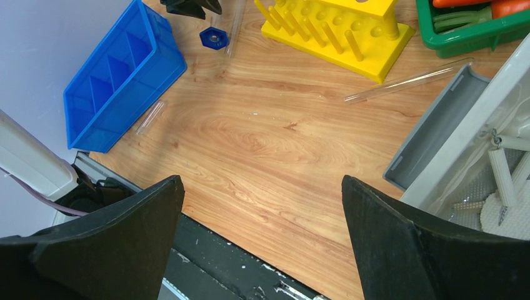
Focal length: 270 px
Find which of the test tube located at (446, 71) and the small tube located at (497, 156) is closer to the robot's fingertips.
the small tube

